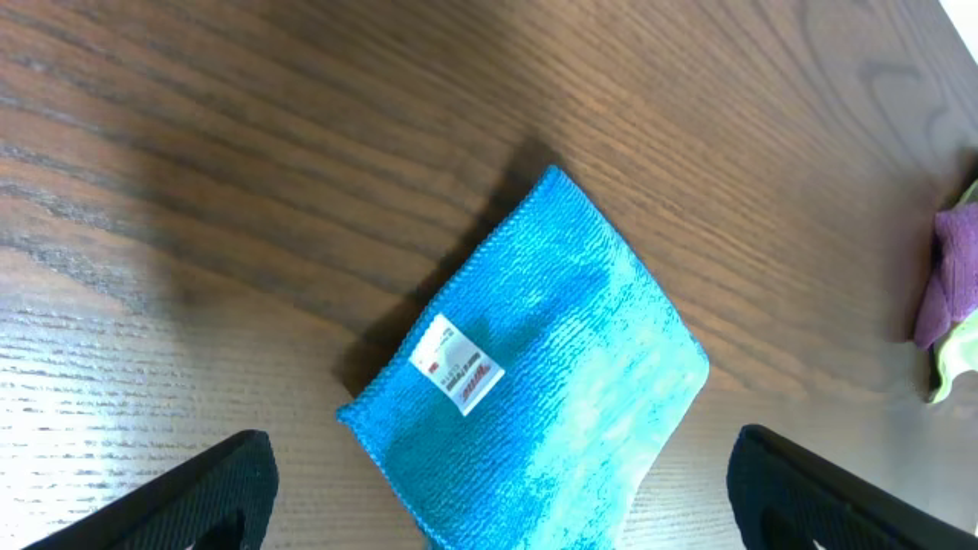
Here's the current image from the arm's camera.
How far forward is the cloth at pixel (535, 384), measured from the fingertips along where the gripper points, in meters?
0.069 m
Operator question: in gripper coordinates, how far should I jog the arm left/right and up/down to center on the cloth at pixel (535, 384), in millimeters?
right 16 mm, then down 39 mm
